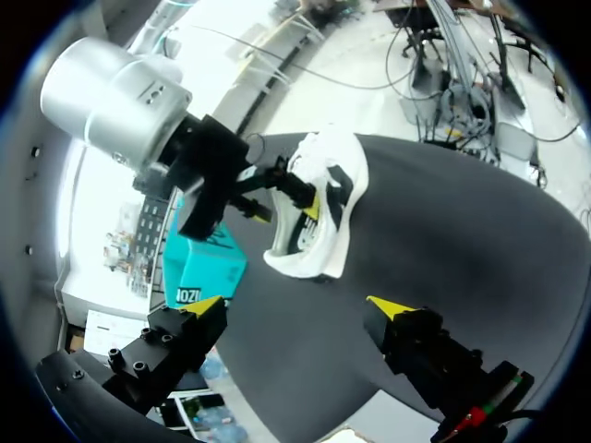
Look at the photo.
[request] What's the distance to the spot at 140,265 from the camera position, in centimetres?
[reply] 235.0cm
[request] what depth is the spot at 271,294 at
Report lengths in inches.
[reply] 15.9in
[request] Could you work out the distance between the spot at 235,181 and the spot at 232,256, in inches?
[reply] 12.9in
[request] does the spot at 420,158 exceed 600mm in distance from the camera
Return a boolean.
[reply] false
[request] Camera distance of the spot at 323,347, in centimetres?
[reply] 28.3cm
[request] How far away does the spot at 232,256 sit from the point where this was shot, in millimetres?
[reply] 469mm
